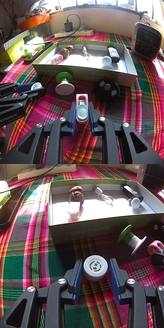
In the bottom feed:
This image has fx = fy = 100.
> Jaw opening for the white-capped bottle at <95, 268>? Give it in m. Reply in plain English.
0.026 m wide.
